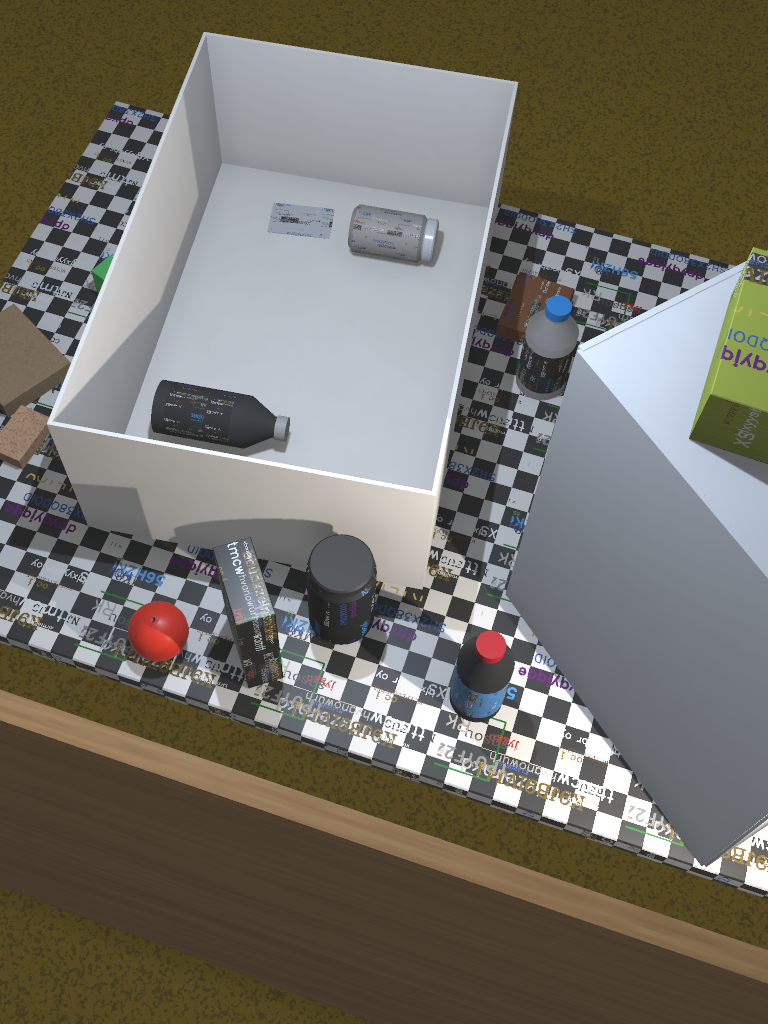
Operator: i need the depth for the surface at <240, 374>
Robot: It's roughly 1.48 m from the lens.
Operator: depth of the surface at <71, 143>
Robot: Roughly 2.56 m.
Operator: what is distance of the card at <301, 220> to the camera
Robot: The camera is 1.61 m from the card at <301, 220>.
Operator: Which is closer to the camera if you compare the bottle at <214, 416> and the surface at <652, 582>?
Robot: The surface at <652, 582> sits closer.
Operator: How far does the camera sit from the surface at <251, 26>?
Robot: 2.76 m.
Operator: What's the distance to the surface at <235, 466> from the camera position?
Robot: Somewhere near 1.18 m.
